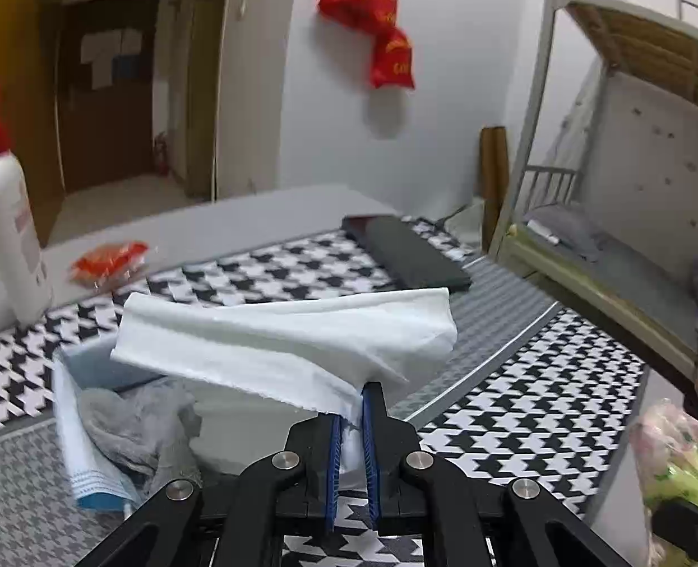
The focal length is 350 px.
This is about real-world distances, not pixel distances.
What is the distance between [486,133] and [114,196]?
3.076 meters

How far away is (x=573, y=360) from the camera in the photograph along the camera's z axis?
0.253m

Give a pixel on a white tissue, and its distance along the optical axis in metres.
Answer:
(287, 346), 0.106 metres

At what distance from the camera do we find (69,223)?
2048 millimetres

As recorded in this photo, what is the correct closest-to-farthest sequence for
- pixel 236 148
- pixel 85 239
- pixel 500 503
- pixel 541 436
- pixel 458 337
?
1. pixel 500 503
2. pixel 541 436
3. pixel 458 337
4. pixel 85 239
5. pixel 236 148

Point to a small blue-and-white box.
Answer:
[79,451]

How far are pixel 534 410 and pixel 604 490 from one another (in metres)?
0.081

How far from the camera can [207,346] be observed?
0.321ft

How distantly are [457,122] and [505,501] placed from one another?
6.687ft

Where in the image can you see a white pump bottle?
[10,228]

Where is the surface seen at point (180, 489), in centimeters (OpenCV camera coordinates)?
(-4.0, 4.8, 6.3)

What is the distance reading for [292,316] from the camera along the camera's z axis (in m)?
0.120

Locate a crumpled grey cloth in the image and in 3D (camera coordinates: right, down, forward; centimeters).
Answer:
(139,430), at (-10.4, 7.1, 13.7)

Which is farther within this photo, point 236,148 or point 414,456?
point 236,148

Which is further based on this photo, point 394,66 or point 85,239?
point 394,66

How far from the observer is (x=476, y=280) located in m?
0.350

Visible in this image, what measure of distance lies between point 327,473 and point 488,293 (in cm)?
29.8

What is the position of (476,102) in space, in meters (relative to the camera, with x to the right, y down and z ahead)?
(0.750, -1.089, 1.754)

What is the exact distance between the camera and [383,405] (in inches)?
4.03

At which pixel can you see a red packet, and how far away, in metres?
(110,262), 0.260 metres

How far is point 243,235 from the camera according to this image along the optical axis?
14.77 inches

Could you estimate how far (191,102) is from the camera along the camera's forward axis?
216.1 cm
